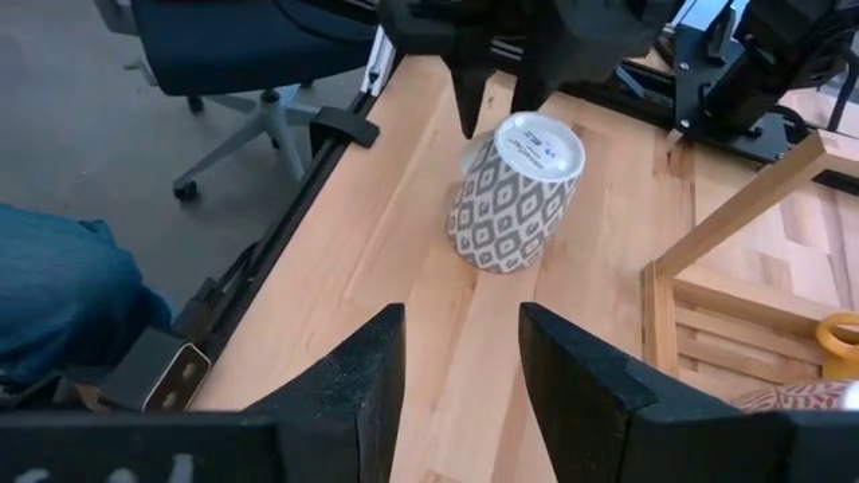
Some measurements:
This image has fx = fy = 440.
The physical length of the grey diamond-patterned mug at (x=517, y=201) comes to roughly 12.5cm.
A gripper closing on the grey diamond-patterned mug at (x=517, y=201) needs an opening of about 7.7cm.
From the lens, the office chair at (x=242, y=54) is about 84.9cm away.
